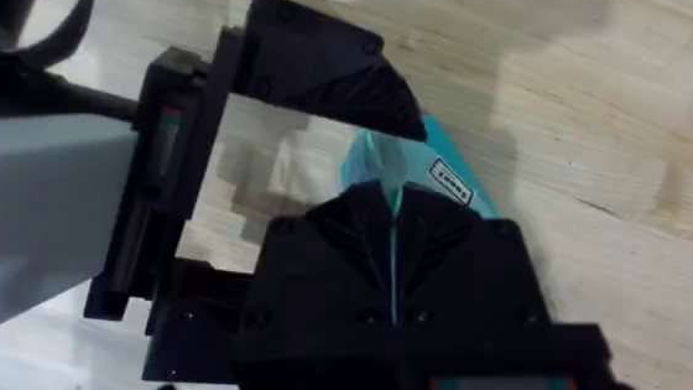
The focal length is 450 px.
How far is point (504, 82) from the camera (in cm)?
30.4
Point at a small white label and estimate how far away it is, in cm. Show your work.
Pixel: (441, 172)
Opposite edges: (432, 163), (471, 202)
Size in the image = sqrt((471 - 432)^2 + (202 - 163)^2) = 55 px
Actual size: about 3.3 cm
Distance from the camera = focal length * actual size / size in the image = 450 * 3.3 / 55 = 27.0 cm
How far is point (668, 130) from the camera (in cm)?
30.6
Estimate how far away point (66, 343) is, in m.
0.362
